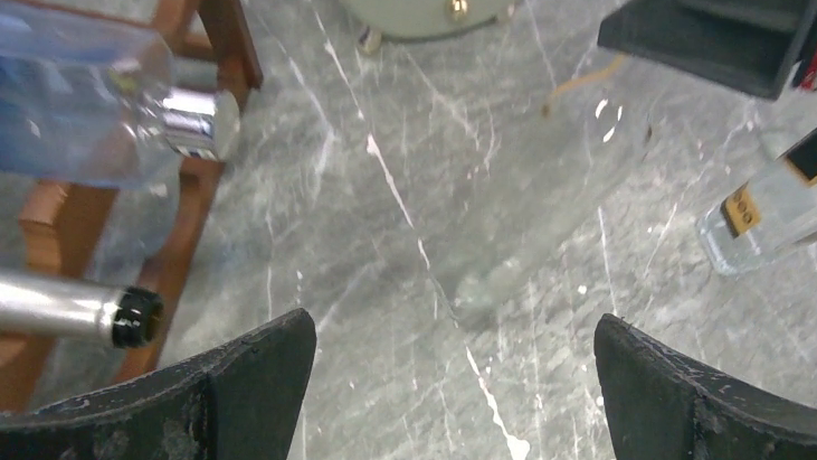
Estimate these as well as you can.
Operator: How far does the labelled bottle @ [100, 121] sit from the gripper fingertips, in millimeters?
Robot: 186 mm
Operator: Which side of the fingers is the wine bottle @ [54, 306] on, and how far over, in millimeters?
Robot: Left 175 mm
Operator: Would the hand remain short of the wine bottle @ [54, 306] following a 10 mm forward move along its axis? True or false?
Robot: True
